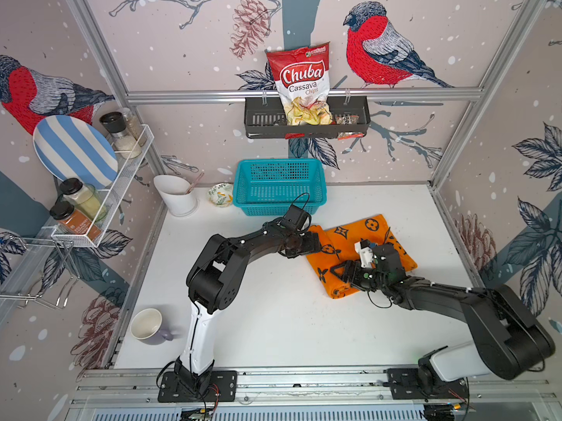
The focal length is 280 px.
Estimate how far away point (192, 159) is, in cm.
119.1
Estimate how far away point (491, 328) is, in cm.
45.0
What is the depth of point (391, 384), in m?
0.747
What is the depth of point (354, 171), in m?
1.246
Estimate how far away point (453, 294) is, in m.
0.541
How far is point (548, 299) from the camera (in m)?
0.748
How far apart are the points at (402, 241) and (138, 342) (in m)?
0.916
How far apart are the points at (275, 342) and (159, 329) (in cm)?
32.7
